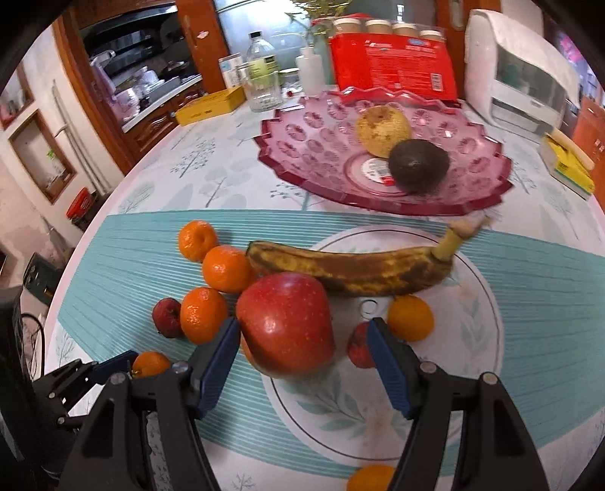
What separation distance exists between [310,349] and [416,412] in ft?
0.203

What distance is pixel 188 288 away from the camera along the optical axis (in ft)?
0.678

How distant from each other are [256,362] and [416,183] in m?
0.212

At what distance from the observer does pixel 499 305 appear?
0.481 feet

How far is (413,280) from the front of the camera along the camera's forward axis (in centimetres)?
13.1

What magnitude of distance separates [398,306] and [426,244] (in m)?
0.086

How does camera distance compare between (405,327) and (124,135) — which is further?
(124,135)

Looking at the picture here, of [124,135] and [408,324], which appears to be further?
[124,135]

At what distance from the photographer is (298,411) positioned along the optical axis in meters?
0.137

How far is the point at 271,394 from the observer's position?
0.480ft

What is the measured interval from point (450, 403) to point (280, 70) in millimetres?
705

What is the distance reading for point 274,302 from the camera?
0.112 metres

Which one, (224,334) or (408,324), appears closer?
(224,334)

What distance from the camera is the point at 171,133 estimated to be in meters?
0.503

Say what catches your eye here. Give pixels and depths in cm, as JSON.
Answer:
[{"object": "white round leaf-print plate", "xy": [466, 349], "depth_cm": 13.7}, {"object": "brown overripe banana", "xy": [352, 270], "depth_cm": 15.5}, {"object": "big red apple", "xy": [287, 325], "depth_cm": 10.6}]

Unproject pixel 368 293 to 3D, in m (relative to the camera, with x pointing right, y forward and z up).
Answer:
(0.046, 0.156, -0.023)

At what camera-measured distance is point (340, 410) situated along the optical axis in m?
0.133

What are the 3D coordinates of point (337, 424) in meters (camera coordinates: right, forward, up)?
(0.023, 0.128, -0.113)
